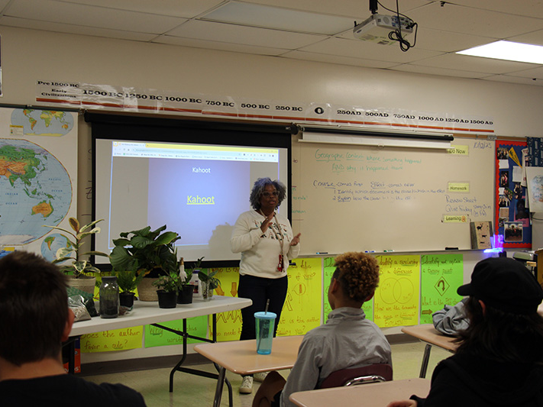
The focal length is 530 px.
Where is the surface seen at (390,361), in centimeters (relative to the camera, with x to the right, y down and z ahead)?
(49, 65, 219)

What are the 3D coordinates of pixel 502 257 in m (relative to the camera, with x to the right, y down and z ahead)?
(0.65, 0.15, 1.53)

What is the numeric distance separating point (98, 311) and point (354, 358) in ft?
5.39

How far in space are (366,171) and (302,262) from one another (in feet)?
3.82

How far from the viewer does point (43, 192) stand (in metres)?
4.21

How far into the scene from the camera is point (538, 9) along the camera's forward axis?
380cm

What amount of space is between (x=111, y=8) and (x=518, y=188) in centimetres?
483

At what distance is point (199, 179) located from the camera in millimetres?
4774

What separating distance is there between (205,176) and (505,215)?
355cm

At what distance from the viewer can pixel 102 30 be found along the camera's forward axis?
425 centimetres

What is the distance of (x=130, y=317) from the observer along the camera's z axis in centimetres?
299

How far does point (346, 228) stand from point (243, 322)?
1668 millimetres

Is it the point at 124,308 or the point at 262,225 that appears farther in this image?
the point at 262,225

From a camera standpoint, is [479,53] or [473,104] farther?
[473,104]

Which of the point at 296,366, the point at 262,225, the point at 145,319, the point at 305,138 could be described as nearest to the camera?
the point at 296,366

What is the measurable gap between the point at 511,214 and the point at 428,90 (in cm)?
174

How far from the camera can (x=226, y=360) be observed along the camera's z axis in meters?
2.45

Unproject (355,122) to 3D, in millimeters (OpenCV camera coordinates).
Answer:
(853, -823, 5436)

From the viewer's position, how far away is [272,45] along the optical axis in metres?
4.70

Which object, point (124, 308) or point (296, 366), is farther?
point (124, 308)

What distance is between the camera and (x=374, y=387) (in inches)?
79.2

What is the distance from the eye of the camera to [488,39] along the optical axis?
4505 millimetres

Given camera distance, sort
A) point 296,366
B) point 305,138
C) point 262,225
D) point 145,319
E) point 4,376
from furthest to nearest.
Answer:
point 305,138, point 262,225, point 145,319, point 296,366, point 4,376
